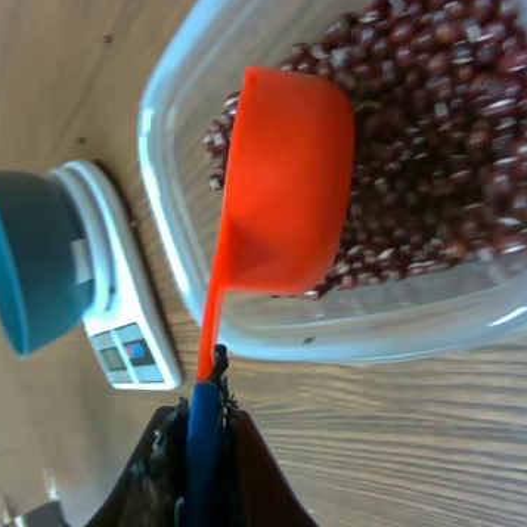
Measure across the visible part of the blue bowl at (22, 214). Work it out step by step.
True size ~ 13.7 cm
Edges: (5, 172), (61, 333)
Apparent size = sqrt((61 - 5)**2 + (333 - 172)**2) = 170 px
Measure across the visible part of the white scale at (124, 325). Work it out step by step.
True size ~ 21.2 cm
Edges: (71, 161), (145, 389)
Apparent size = sqrt((145 - 71)**2 + (389 - 161)**2) = 240 px
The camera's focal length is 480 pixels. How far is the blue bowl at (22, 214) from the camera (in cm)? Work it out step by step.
Depth = focal length * true size / apparent size = 480 * 13.7 / 170 = 38.7 cm
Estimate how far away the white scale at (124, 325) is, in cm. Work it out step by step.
Depth = focal length * true size / apparent size = 480 * 21.2 / 240 = 42.4 cm
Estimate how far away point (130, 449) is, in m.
0.56
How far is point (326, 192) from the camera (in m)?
0.12
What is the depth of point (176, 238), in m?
0.20
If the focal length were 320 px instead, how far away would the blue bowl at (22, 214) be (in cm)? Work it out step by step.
Depth = focal length * true size / apparent size = 320 * 13.7 / 170 = 25.8 cm
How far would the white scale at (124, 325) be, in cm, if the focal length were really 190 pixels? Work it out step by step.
Depth = focal length * true size / apparent size = 190 * 21.2 / 240 = 16.8 cm
